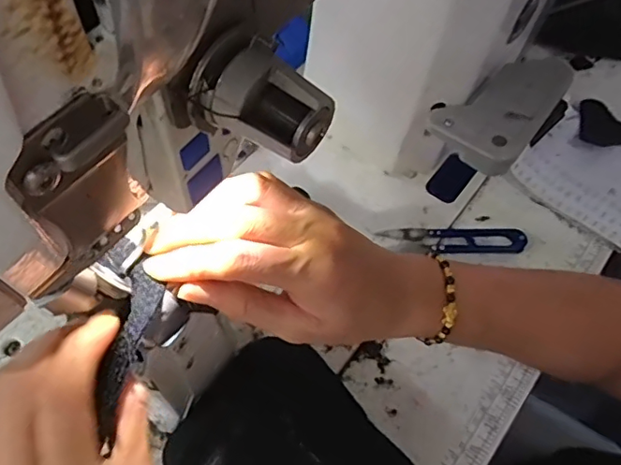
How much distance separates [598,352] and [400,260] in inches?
6.08

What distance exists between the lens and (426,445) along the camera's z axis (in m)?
0.383

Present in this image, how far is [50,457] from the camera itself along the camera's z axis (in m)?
0.189

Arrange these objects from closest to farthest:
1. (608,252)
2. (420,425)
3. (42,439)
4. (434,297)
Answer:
1. (42,439)
2. (434,297)
3. (420,425)
4. (608,252)

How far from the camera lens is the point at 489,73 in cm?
41.8

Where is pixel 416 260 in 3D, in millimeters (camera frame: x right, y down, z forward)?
(59, 16, 311)

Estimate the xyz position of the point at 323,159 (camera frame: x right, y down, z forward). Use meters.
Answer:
(0.012, -0.064, 0.487)

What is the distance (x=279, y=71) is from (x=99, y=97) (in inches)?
1.65

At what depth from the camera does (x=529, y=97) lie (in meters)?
0.411

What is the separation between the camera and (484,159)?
0.397 meters

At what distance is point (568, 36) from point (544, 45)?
0.073 feet

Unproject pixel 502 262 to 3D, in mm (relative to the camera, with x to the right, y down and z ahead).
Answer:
(153, 24, 446)

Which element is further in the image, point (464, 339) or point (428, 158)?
point (428, 158)

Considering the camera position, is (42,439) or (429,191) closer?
(42,439)

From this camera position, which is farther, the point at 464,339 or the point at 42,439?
the point at 464,339

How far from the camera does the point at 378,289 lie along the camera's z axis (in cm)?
28.0

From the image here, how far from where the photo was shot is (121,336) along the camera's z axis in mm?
235

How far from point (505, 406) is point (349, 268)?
0.208 meters

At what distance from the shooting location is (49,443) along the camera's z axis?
19.0 cm

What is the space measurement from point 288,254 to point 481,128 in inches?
8.85

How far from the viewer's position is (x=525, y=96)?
41.0 centimetres

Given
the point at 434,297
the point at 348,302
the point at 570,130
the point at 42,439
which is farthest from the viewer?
the point at 570,130

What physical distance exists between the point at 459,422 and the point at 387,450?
0.229 ft
